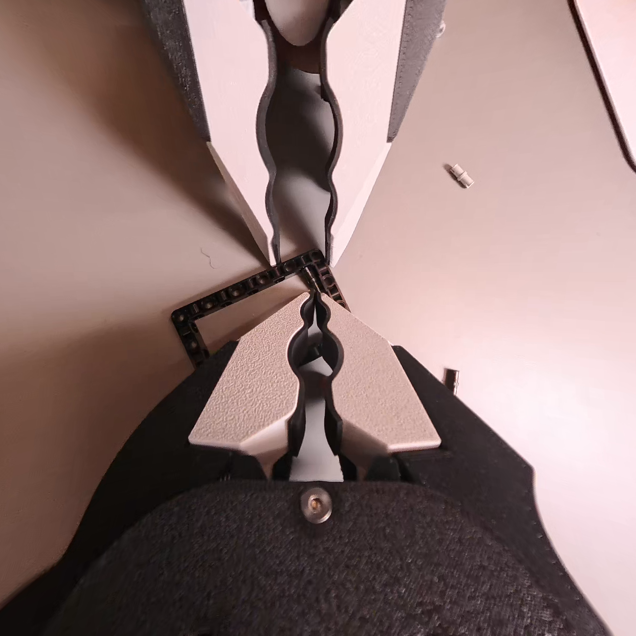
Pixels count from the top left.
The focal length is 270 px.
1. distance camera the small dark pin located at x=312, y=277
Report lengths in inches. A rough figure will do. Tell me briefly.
The estimated depth of the small dark pin located at x=312, y=277 from the camera is 6in.
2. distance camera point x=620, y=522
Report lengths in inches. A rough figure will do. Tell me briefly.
The estimated depth of point x=620, y=522 from the camera is 6in.
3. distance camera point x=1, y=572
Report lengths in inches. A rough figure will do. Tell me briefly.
The estimated depth of point x=1, y=572 from the camera is 5in.
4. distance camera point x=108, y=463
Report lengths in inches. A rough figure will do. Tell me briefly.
The estimated depth of point x=108, y=463 from the camera is 5in.
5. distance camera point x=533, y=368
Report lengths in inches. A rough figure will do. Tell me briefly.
The estimated depth of point x=533, y=368 from the camera is 6in.
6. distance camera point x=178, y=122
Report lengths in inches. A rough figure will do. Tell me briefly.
The estimated depth of point x=178, y=122 from the camera is 6in.
